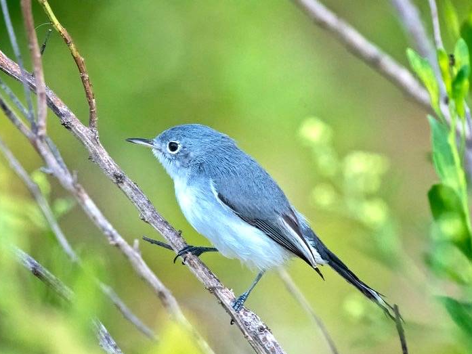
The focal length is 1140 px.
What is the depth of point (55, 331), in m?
0.194
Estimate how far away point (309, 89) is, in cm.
45.2
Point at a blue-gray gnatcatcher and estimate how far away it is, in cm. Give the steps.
Position in the image: (239, 205)
Edge pixels: (129, 139), (389, 313)
Size in the image = sqrt((389 - 129)^2 + (313 - 139)^2) = 313 px
Real size ≈ 10.5 cm
Depth = focal length * real size / size in the image = 1140 * 10.5 / 313 = 38.2 cm
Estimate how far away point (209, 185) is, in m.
0.385
